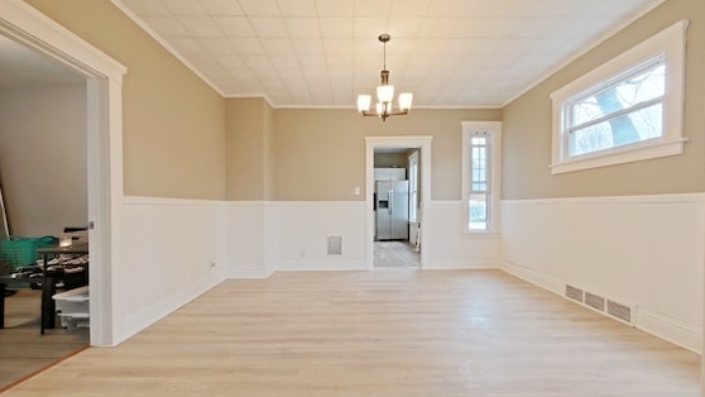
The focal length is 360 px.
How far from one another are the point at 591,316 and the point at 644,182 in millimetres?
1289

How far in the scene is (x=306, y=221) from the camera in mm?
5885

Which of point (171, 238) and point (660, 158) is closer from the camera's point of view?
point (660, 158)

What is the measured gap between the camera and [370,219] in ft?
19.4

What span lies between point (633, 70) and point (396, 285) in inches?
131

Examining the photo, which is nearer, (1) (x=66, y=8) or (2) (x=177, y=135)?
(1) (x=66, y=8)

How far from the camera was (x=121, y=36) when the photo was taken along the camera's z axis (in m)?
2.92

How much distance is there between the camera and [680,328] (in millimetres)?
2640

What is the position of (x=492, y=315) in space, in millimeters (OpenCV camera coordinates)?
(1325, 1110, 3405)

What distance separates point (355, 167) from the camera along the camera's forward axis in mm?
5901

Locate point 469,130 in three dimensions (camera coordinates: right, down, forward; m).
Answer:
(1.90, -1.09, 5.90)

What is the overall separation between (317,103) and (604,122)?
3749 millimetres

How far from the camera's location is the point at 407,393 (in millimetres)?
1998

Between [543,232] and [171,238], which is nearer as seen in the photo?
[171,238]

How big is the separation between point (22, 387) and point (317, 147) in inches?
175

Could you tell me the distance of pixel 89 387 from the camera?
2082 millimetres

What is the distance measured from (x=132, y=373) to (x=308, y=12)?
114 inches

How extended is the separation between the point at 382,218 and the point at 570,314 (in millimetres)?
6926

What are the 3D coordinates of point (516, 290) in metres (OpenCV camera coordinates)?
(2.00, 1.12, 4.38)

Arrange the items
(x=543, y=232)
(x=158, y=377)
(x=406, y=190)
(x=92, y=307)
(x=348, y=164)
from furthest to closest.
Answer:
(x=406, y=190) → (x=348, y=164) → (x=543, y=232) → (x=92, y=307) → (x=158, y=377)

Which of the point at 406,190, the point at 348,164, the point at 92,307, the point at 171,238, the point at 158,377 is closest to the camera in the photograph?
the point at 158,377

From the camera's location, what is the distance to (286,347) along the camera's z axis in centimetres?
266

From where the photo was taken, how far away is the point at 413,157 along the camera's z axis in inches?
370
